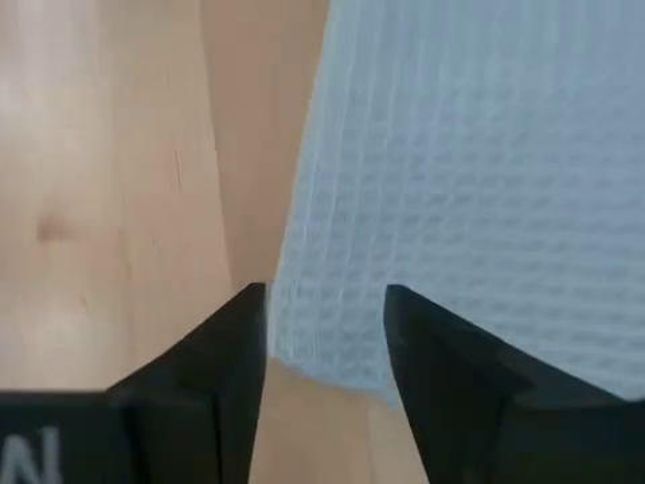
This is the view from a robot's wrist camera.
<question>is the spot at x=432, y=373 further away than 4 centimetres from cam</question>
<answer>Yes.</answer>
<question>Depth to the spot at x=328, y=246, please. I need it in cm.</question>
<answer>Around 17 centimetres.</answer>
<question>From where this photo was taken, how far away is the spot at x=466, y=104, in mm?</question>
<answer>Around 163 millimetres.</answer>
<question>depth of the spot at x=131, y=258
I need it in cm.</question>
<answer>Around 19 centimetres.</answer>
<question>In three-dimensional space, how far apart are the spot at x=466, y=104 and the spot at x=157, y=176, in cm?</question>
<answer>Around 13 centimetres.</answer>
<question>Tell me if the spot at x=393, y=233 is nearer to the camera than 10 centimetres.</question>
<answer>No.</answer>
